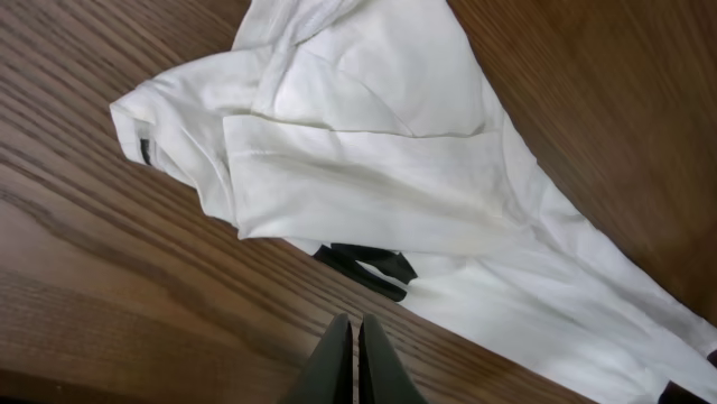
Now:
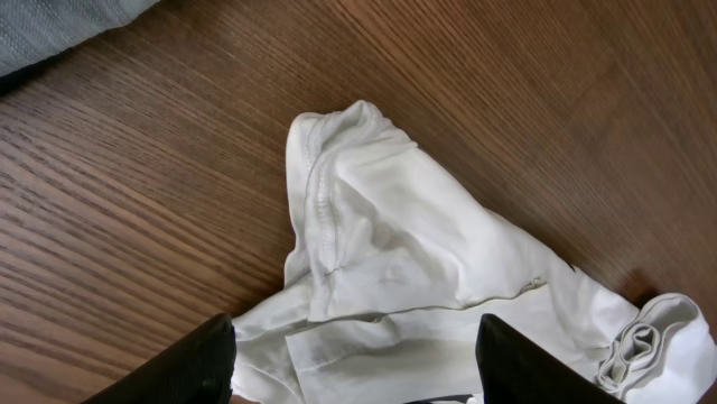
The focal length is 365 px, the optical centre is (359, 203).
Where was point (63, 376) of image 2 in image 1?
[69, 215]
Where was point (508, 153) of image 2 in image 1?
[489, 34]
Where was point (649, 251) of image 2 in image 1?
[626, 161]
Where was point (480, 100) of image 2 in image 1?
out of view
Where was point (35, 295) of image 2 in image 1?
[45, 124]
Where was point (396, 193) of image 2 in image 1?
[383, 53]
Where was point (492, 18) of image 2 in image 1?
out of view
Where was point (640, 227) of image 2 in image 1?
[617, 132]
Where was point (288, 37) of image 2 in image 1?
out of view
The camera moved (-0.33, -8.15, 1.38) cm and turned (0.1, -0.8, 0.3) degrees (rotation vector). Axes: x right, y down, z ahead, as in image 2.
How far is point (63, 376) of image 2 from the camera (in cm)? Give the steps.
In image 1: (69, 215)
Lens distortion: small
With the camera's turn undone = (69, 215) rotated by (-0.1, 0.8, -0.3) degrees = (77, 217)
Shift in y = 217 − 376 = -159 px
Pixels from centre = 217 − 203 = 14 px
Depth = (focal length × move down − pixels from centre × move ahead) ÷ shift = (365 × (-8.15) − 14 × 1.38) ÷ (-159) = (-2974.75 − 19.32) ÷ (-159) = -2994.07 ÷ (-159) = 18.8 cm
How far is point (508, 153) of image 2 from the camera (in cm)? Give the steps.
In image 1: (489, 34)
Lens distortion: small
With the camera's turn undone = (489, 34) rotated by (-0.1, 0.8, -0.3) degrees = (494, 33)
Shift in y = 33 − 153 = -120 px
Pixels from centre = 33 − 203 = -170 px
Depth = (focal length × move down − pixels from centre × move ahead) ÷ shift = (365 × (-8.15) − (-170) × 1.38) ÷ (-120) = (-2974.75 − (-234.6)) ÷ (-120) = -2740.15 ÷ (-120) = 22.8 cm
